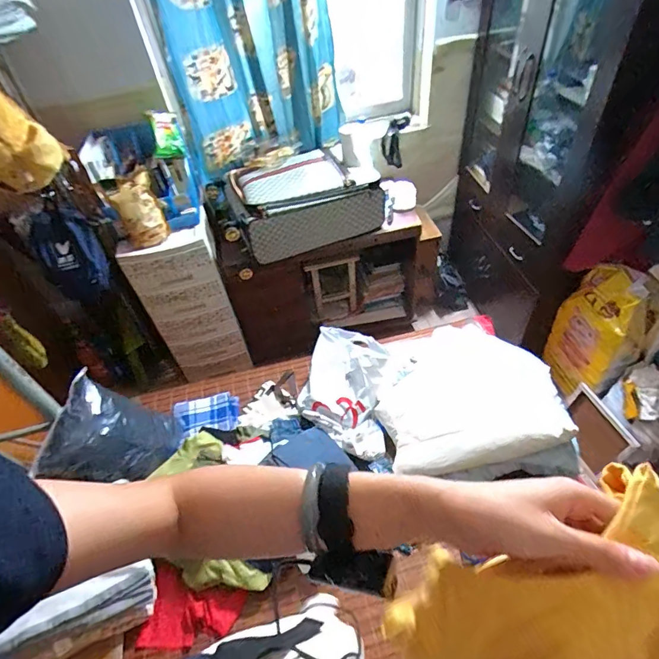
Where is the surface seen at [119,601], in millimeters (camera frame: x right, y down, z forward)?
(-552, 712, 1141)

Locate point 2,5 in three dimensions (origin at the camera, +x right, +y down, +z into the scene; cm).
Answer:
(-81.3, -80.8, 108.3)

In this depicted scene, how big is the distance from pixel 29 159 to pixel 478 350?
5.149ft

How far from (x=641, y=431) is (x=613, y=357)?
0.860ft

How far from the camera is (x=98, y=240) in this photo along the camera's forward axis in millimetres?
1617

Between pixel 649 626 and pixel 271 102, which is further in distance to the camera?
pixel 271 102

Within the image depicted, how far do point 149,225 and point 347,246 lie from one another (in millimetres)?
756

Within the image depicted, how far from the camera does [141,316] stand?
6.280ft

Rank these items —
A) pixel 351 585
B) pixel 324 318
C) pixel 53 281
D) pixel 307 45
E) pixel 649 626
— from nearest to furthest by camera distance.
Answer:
pixel 649 626, pixel 351 585, pixel 307 45, pixel 53 281, pixel 324 318

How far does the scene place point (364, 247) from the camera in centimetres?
182.0

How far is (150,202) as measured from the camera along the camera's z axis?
159.1 centimetres

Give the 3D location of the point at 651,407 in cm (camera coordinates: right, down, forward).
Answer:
(107.3, 26.0, 145.0)

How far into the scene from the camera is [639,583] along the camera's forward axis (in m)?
0.27

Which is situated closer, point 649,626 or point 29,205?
point 649,626

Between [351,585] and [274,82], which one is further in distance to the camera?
[274,82]

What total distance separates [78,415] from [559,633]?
4.560 feet

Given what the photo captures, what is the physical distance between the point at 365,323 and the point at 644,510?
188.6cm

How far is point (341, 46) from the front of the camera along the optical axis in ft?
4.79

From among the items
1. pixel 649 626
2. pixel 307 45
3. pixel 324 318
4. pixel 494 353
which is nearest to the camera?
pixel 649 626

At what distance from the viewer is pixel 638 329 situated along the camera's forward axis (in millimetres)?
1454

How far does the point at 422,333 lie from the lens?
1.70 metres

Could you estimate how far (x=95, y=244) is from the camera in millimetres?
1624

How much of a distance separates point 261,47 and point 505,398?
1366mm
